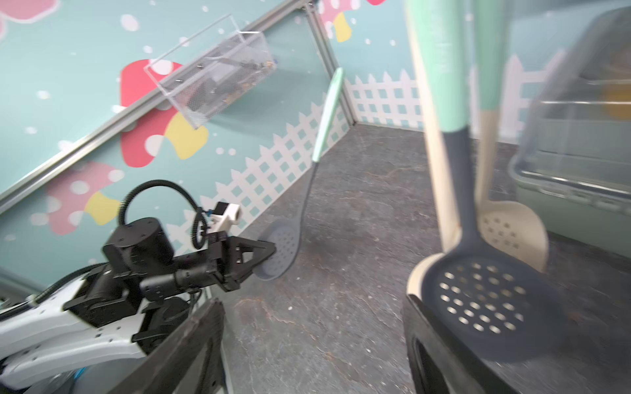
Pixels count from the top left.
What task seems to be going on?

Robot handling kitchen utensils

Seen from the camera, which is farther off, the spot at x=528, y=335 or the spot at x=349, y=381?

spot at x=349, y=381

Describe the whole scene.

A white and black robot arm reaches in from the left over a dark grey surface, its gripper at the head of a dark utensil with a mint green handle. More utensils with perforated heads are close to the camera on the right, near a clear plastic container. The walls behind are pale blue with a white picket fence and red and pink mushrooms.

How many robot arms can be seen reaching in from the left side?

One

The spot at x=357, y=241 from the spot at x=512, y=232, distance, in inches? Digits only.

11.2

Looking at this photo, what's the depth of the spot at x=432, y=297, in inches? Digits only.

9.0

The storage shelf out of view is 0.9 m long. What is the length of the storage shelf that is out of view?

0.9 m

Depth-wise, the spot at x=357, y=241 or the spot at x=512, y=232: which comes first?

spot at x=512, y=232

